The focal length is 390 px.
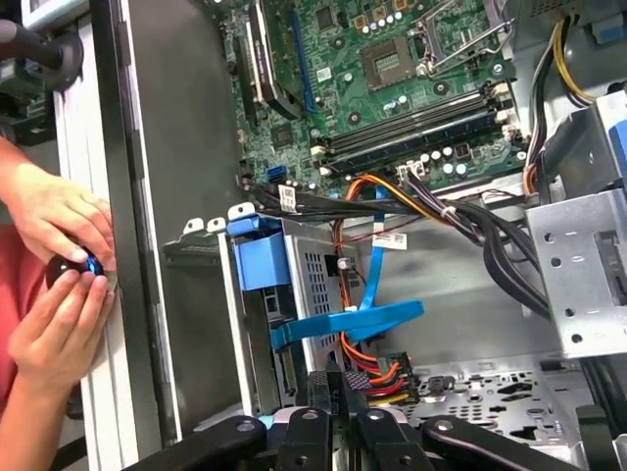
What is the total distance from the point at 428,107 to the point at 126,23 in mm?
229

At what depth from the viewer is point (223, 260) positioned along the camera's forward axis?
22.5cm

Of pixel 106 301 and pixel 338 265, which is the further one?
pixel 106 301

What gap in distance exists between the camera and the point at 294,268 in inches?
8.50

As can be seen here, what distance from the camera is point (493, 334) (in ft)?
1.01

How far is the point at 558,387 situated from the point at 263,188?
0.25 meters

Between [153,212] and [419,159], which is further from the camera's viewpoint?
[419,159]

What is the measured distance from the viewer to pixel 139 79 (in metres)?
0.25

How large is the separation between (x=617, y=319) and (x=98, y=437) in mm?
539

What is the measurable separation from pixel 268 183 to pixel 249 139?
0.06 m

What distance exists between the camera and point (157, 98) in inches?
10.72

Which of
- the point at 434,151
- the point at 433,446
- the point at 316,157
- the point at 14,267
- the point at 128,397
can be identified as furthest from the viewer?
the point at 14,267

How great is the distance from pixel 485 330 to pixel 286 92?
25.3cm

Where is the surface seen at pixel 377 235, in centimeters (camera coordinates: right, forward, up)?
(4.8, 28.4, 0.4)

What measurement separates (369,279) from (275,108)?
15.9cm

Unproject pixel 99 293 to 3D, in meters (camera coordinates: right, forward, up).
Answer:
(-0.242, 0.439, -0.060)

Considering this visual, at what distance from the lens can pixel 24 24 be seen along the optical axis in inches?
20.75

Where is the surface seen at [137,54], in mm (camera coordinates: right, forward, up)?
(-115, 255, 124)

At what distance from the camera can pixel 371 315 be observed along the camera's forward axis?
0.17 m

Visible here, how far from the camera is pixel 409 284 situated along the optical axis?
0.34 meters

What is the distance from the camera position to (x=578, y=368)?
0.28 m

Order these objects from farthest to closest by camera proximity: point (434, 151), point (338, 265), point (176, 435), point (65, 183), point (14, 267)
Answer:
point (14, 267), point (65, 183), point (434, 151), point (338, 265), point (176, 435)

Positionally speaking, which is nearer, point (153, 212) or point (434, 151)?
point (153, 212)
